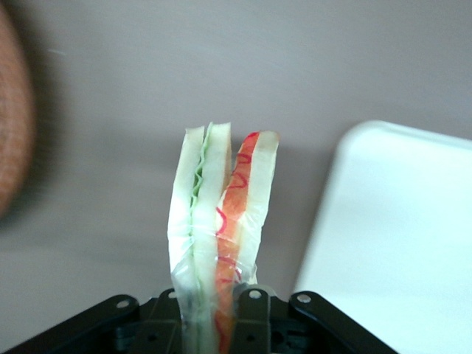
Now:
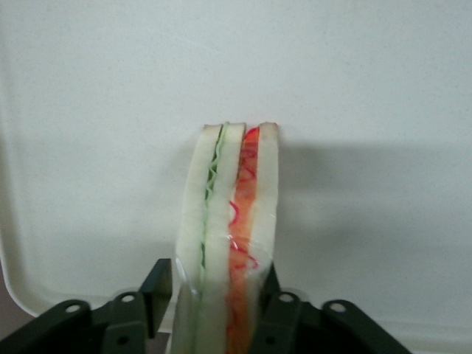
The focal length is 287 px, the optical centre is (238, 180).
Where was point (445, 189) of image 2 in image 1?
out of view
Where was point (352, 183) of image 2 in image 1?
out of view
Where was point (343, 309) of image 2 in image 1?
on the gripper
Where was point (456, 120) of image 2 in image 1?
out of view
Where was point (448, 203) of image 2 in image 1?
out of view
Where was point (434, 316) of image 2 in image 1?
out of view
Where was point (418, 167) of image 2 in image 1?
out of view
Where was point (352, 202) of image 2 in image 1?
out of view
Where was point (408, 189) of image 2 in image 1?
out of view
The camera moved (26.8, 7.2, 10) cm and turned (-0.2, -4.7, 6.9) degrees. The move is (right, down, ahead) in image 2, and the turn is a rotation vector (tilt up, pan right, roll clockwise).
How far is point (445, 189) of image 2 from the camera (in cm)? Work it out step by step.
In image 1: out of view, so can't triangulate
Estimated depth ≈ 18.5 cm
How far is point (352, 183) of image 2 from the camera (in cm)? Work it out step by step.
In image 1: out of view, so can't triangulate
Estimated depth ≈ 18.6 cm
